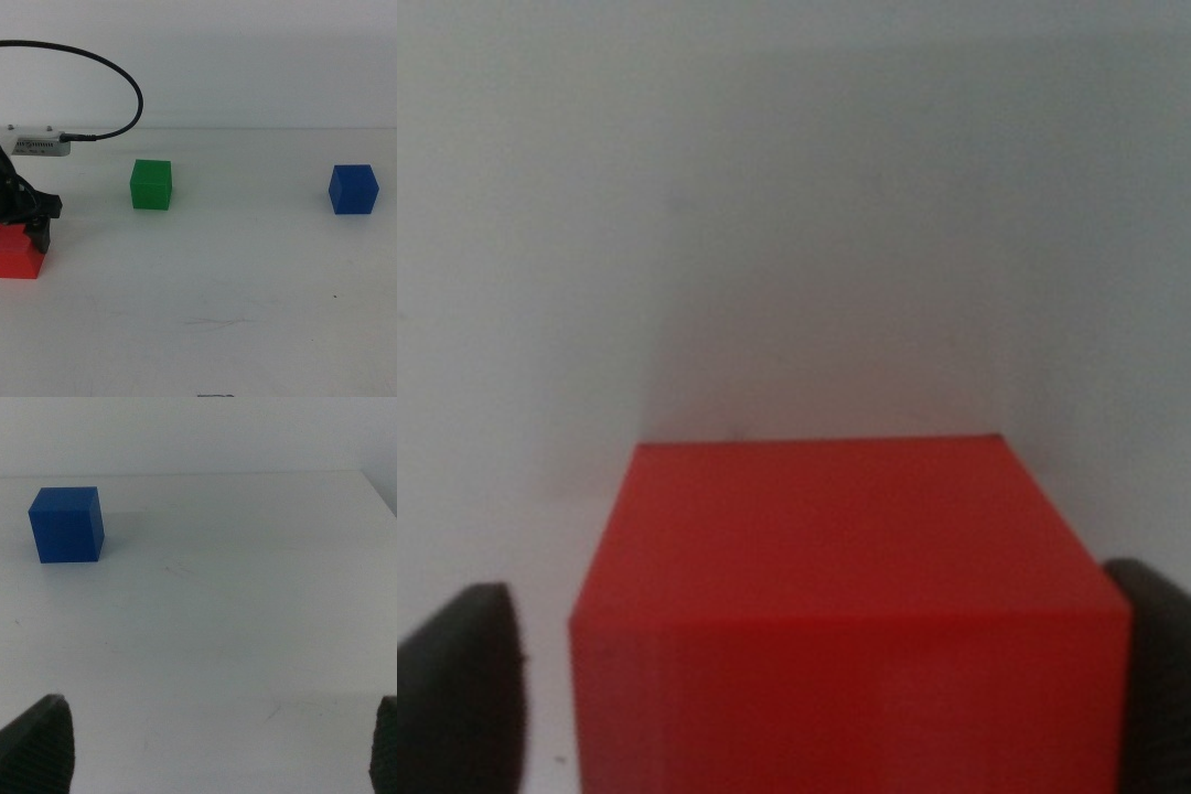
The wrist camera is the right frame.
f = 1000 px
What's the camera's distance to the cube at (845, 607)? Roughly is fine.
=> 4 inches
